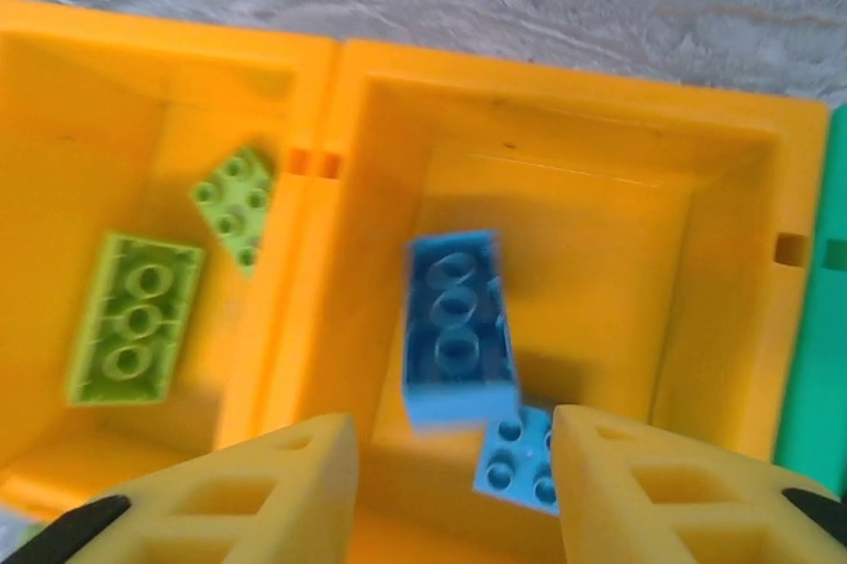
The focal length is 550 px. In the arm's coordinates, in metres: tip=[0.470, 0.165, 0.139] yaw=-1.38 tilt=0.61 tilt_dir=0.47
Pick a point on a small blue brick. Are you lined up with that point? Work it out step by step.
Small blue brick: at (459, 378)
Where the gripper would land if lowered straight down: (491, 387)
Gap right in the picture: about -0.009 m
Gap up in the picture: about 0.003 m
Picture right, in the arm's axes = (cos(yaw), sin(yaw)) = (cos(-1.38), sin(-1.38)) = (0.190, -0.982)
Picture up, in the arm's axes = (-sin(yaw), cos(yaw)) = (0.982, 0.190)
Move = gap right * picture right + gap up * picture up = -0.009 * (0.190, -0.982) + 0.003 * (0.982, 0.190) = (0.001, 0.009) m
Target = tip + move = (0.470, 0.165) + (0.001, 0.009) = (0.471, 0.174) m
Length of the move = sqrt(0.001^2 + 0.009^2) = 0.009 m
Lined up (within 0.02 m)? 0.009 < 0.02, so yes
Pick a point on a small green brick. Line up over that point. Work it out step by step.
Small green brick: at (144, 283)
Where the gripper would land if lowered straight down: (491, 387)
Gap right in the picture: about -0.137 m
Gap up in the picture: about 0.033 m
Picture right, in the arm's axes = (cos(yaw), sin(yaw)) = (cos(-1.38), sin(-1.38)) = (0.190, -0.982)
Picture up, in the arm's axes = (-sin(yaw), cos(yaw)) = (0.982, 0.190)
Move = gap right * picture right + gap up * picture up = -0.137 * (0.190, -0.982) + 0.033 * (0.982, 0.190) = (0.006, 0.141) m
Target = tip + move = (0.470, 0.165) + (0.006, 0.141) = (0.476, 0.306) m
Length of the move = sqrt(0.006^2 + 0.141^2) = 0.141 m
Lined up already (within 0.02 m)? 0.141 >= 0.02, so no
